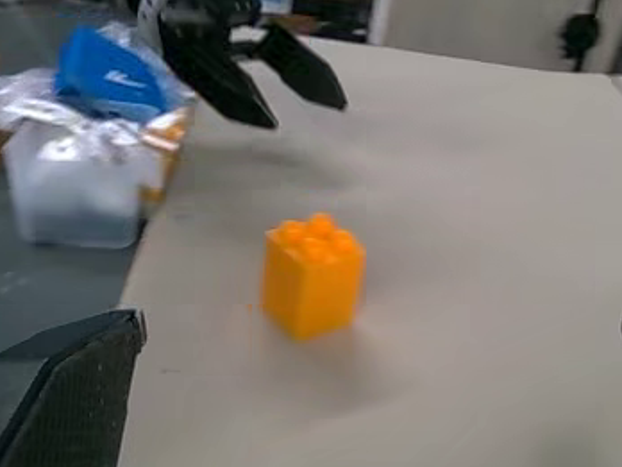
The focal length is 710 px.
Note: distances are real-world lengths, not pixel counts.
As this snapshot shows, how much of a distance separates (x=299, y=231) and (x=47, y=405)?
225 millimetres

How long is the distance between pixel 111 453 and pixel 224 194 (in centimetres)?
31.7

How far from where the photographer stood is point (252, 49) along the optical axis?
1.488 ft

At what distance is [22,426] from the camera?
2.63 inches

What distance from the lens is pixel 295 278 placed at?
288 millimetres

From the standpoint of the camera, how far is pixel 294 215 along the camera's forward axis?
38.6cm

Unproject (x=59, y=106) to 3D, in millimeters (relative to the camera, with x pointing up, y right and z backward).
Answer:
(251, -497, -1452)

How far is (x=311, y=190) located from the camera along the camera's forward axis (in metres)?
0.415

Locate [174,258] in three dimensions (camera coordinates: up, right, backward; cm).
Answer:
(-1.2, -6.5, -34.4)

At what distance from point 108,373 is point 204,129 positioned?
39.1cm

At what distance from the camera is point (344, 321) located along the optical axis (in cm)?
30.9

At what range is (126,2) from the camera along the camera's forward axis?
428mm

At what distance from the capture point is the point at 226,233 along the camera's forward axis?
1.204 feet

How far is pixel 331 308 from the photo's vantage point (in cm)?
30.1

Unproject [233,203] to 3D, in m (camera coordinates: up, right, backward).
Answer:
(0.016, -0.042, -0.393)
